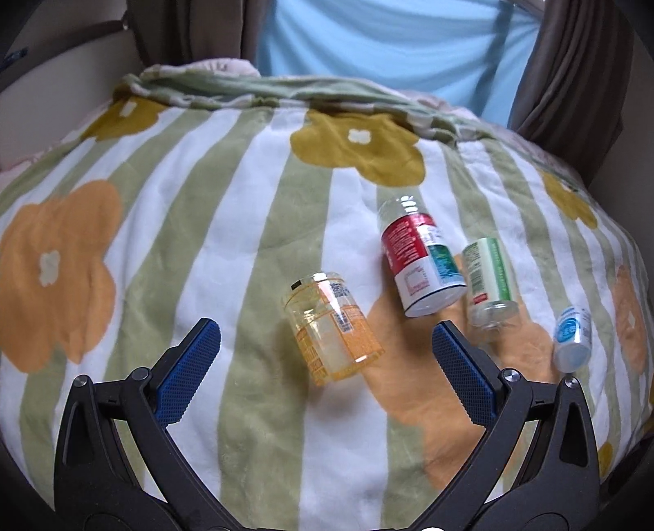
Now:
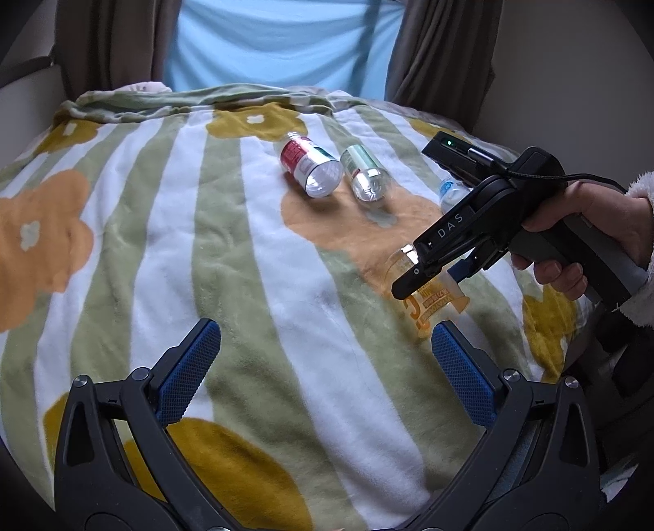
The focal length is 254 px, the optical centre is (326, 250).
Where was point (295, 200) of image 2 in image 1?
[385, 319]
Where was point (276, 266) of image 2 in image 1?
[327, 441]
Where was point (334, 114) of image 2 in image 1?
[459, 146]
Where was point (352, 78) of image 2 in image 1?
[476, 92]
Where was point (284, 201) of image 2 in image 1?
[371, 317]
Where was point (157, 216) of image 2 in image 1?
[192, 295]
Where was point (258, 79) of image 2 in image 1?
[368, 71]
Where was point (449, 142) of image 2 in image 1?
moved
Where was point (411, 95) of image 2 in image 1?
[538, 130]
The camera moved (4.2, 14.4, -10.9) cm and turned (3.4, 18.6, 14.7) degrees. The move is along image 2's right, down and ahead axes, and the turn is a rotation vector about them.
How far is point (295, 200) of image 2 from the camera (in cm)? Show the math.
In image 1: (385, 319)
Lens distortion: small
Without the rotation = (385, 319) rotated by (-3.4, -18.6, -14.7) degrees = (320, 326)
Shift in y = 326 - 200 = 126 px
Pixels from centre = 326 - 250 = 76 px
Depth = (focal length × move down - pixels from centre × move ahead) / shift = (254 × 14.4 - 76 × (-10.9)) / 126 = (3657.6 - (-828.4)) / 126 = 4486 / 126 = 35.6 cm
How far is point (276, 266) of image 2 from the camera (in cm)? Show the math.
In image 1: (327, 441)
Lens distortion: too large to triangulate
Depth ≈ 25.5 cm
